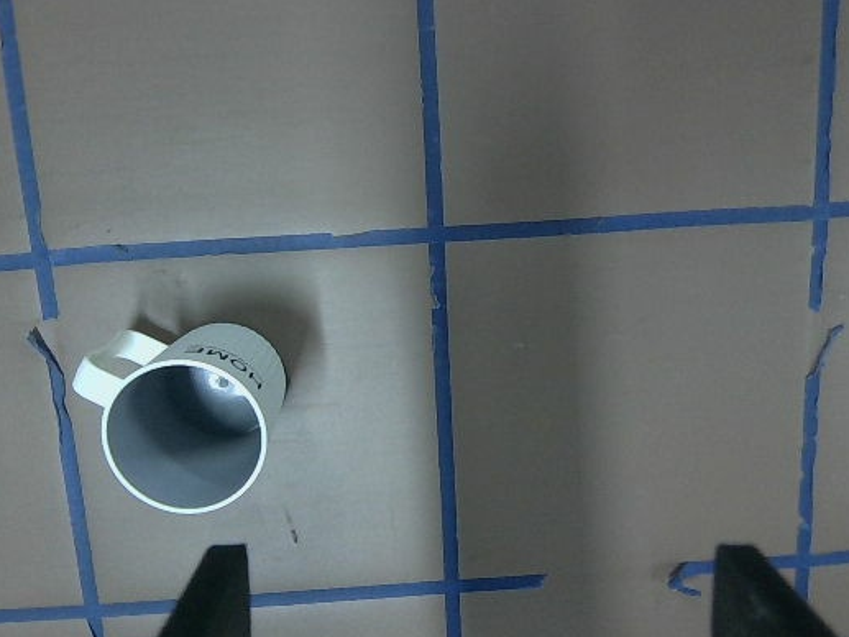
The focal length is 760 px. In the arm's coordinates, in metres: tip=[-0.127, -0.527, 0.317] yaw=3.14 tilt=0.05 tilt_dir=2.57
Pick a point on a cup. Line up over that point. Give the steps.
Cup: at (184, 422)
Where the gripper would land: (420, 312)
Gap right in the image: about -0.148 m
Gap up in the image: about -0.063 m
Image right, in the arm's axes = (cos(yaw), sin(yaw)) = (cos(3.14), sin(3.14)) = (-1.000, 0.002)
Image up, in the arm's axes = (-sin(yaw), cos(yaw)) = (-0.002, -1.000)
Move = gap right * image right + gap up * image up = -0.148 * (-1.000, 0.002) + (-0.063) * (-0.002, -1.000) = (0.148, 0.063) m
New position = tip + move = (-0.127, -0.527) + (0.148, 0.063) = (0.021, -0.464) m
Distance to move = sqrt(0.148^2 + 0.063^2) = 0.161 m
Lined up already (within 0.02 m)? 0.161 >= 0.02, so no
